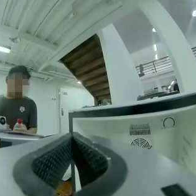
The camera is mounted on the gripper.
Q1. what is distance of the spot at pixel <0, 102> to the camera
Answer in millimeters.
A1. 525mm

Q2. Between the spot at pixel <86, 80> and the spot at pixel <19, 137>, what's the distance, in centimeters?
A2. 302.3cm

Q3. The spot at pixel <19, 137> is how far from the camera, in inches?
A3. 4.6in

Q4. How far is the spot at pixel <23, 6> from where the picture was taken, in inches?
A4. 30.9in

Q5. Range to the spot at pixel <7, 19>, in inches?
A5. 32.8in

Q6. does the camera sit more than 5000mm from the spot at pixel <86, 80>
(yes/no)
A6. no

